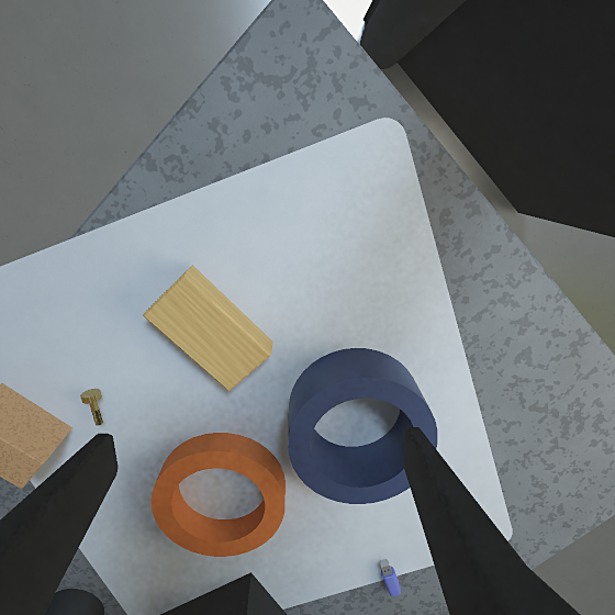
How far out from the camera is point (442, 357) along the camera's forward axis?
13.51 inches

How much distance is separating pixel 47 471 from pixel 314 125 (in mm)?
352

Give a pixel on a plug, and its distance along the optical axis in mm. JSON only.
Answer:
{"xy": [390, 578], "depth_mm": 405}

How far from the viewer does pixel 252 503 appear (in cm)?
38.5

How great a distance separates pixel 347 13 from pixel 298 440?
0.86 metres

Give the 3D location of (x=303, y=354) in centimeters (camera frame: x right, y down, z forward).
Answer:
(-0.3, 3.6, 33.9)

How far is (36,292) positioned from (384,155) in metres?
0.27

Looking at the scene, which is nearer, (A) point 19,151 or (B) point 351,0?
(B) point 351,0

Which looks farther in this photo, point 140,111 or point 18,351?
point 140,111

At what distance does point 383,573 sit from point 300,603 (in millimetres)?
92

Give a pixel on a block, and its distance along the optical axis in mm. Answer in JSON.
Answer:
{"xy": [210, 328], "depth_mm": 301}

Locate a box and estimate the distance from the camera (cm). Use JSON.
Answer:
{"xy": [25, 436], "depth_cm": 31.8}

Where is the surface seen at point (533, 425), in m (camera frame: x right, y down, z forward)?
(0.191, 0.100, 0.368)

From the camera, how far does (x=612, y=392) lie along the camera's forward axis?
359mm

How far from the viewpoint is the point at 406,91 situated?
89.4 cm

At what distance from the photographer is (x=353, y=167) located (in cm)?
29.4

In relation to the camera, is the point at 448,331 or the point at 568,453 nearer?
the point at 448,331

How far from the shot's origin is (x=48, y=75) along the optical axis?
2.836ft

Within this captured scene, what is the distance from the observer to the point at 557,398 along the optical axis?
36.0 centimetres

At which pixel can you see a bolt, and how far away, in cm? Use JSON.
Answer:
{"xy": [93, 400], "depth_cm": 33.2}

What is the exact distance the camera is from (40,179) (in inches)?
36.56
